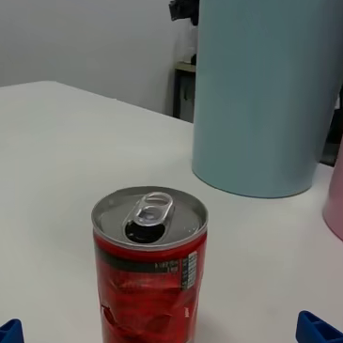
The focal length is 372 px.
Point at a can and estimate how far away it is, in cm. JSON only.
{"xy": [148, 294], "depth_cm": 15.9}
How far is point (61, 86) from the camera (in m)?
0.83
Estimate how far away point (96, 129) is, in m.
0.58
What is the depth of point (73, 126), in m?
0.59
